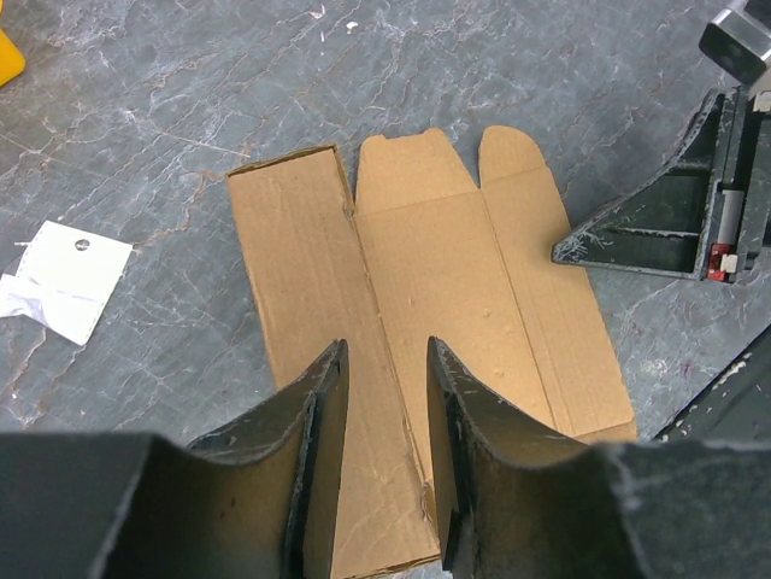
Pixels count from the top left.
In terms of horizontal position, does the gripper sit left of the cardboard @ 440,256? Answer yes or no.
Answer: yes
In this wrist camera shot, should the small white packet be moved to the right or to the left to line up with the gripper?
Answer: right
